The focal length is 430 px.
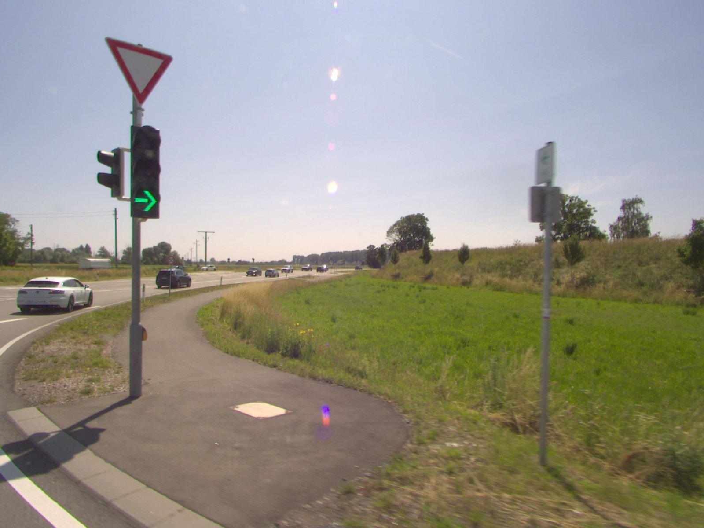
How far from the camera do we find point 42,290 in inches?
632

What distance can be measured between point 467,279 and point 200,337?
173ft

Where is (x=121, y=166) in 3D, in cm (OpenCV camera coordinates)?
(-291, -118, 530)

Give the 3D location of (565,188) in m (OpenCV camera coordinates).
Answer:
(1.82, -0.62, 3.83)

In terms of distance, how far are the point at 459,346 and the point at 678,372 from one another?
21.4 ft

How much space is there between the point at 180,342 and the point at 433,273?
62.7 metres

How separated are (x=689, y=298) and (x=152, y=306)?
39478mm

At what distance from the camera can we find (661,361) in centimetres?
1530

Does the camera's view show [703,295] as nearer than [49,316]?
No

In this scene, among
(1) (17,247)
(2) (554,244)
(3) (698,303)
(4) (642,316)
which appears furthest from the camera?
(1) (17,247)

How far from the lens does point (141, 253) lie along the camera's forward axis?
5652 millimetres

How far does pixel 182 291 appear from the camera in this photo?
112 feet

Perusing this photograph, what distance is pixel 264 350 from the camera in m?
10.3

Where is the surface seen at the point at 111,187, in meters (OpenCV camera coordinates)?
(-3.12, -0.96, 5.44)

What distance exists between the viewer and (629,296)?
39793mm

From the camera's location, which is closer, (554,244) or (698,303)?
(554,244)

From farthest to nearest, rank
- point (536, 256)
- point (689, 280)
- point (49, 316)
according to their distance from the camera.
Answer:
point (536, 256)
point (689, 280)
point (49, 316)

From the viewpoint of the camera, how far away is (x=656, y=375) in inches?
517

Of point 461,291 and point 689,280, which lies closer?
point 689,280

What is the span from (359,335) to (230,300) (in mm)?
5958

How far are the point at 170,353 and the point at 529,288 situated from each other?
47.2 meters

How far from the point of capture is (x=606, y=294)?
137 ft

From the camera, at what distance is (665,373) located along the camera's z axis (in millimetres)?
13616
